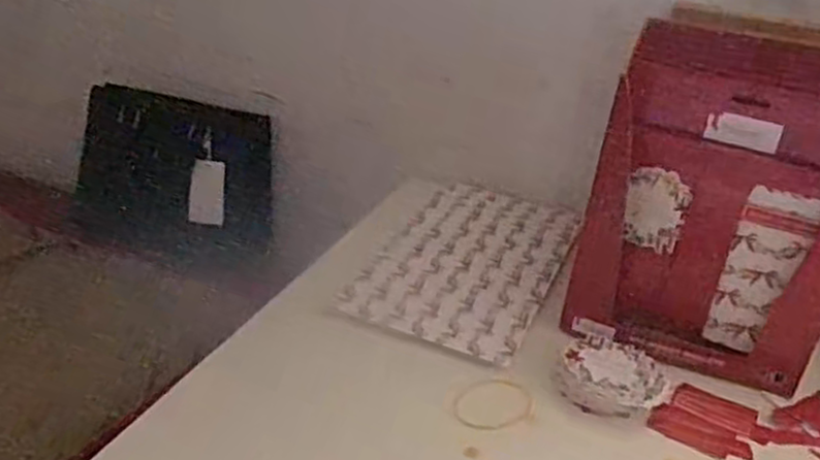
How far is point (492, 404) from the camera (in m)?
0.578
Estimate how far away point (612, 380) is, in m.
0.591
